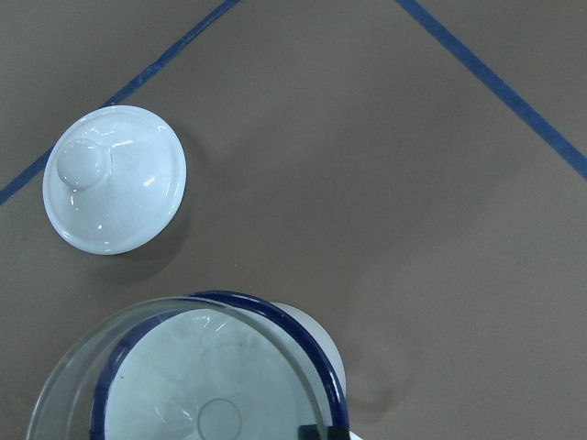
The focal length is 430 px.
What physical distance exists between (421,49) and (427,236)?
0.421 feet

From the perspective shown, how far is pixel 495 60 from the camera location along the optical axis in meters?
0.280

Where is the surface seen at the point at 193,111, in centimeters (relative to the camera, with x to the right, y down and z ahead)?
(-7.3, -8.1, 31.3)

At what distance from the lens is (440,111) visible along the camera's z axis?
28.0cm

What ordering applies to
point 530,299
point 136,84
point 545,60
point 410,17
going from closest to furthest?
point 530,299, point 545,60, point 410,17, point 136,84

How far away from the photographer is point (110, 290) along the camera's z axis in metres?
0.300

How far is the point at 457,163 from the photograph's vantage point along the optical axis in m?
0.273

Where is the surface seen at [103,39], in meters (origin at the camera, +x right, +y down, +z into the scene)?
(-0.152, -0.146, 0.340)

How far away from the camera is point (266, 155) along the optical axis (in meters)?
0.297

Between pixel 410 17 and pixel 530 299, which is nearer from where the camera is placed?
pixel 530 299

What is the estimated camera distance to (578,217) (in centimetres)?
25.4

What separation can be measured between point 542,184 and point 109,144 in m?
0.281

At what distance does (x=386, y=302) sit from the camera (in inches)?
10.46

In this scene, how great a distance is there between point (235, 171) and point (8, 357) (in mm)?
211

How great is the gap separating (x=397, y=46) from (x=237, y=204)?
156 millimetres

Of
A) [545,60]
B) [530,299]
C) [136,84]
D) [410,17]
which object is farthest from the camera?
[136,84]

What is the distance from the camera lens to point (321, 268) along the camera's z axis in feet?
0.907

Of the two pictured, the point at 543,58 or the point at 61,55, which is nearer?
the point at 543,58

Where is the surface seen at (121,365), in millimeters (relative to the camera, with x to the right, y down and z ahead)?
(-83, 69, 204)

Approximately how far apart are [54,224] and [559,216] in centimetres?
33.0

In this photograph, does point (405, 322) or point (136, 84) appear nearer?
point (405, 322)

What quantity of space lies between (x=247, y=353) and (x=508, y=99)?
226 millimetres

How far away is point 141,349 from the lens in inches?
8.05
